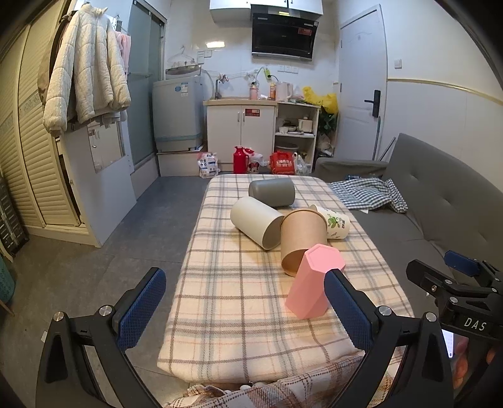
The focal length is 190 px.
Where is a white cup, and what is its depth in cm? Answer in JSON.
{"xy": [338, 222], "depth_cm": 35.0}
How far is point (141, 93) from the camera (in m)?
1.41
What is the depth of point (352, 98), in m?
1.52
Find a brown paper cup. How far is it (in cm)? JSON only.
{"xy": [304, 227], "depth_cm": 29.3}
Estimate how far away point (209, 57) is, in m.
1.72
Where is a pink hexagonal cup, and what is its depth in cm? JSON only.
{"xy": [306, 299], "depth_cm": 21.9}
